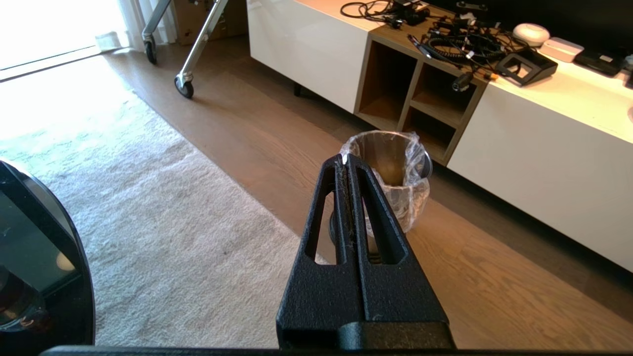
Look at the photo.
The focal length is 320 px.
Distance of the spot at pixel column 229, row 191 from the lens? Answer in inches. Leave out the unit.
41.5
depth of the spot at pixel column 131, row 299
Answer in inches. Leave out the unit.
31.4
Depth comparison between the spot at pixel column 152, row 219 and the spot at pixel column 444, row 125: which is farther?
spot at pixel column 444, row 125
